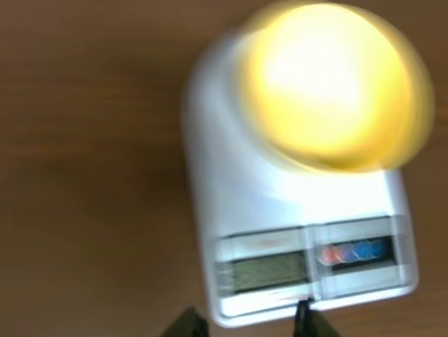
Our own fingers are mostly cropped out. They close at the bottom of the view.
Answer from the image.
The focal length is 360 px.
The scale near column 306, row 236 sideways from the fingers: how far? I need it in millimeters. Answer: 39 mm to the right.
Find the depth of the scale near column 306, row 236. I need it in millimeters. Answer: Roughly 265 mm.
